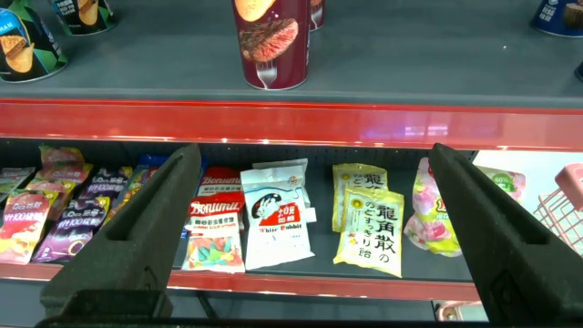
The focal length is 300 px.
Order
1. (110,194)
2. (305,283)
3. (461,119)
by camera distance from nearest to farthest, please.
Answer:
1. (461,119)
2. (305,283)
3. (110,194)

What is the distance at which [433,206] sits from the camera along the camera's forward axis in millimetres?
542

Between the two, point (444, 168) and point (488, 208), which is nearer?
point (488, 208)

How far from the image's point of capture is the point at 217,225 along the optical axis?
62.3cm

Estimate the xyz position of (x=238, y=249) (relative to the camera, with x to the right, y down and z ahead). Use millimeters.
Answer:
(-100, 173, 604)

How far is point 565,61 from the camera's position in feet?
1.03

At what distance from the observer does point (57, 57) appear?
32.0 centimetres

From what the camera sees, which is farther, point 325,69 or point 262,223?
point 262,223

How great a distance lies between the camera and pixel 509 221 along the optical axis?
8.1 centimetres

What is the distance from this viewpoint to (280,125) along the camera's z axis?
0.28 m

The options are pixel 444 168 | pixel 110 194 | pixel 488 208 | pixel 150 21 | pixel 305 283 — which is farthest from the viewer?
pixel 110 194

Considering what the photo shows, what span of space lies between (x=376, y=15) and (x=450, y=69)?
15.4cm

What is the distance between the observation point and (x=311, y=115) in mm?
270

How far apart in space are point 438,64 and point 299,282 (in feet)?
1.49

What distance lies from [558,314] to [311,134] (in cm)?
22.6

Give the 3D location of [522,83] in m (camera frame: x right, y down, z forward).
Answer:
(0.226, -0.078, 0.283)

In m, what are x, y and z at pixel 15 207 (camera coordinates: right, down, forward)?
(-0.618, 0.099, 0.679)

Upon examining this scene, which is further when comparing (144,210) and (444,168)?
(444,168)

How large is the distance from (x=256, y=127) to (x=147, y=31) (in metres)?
0.24

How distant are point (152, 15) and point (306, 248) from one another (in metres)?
0.48

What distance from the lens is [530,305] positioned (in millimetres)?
67

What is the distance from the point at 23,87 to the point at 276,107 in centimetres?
26.1

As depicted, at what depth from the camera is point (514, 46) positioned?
1.114 feet
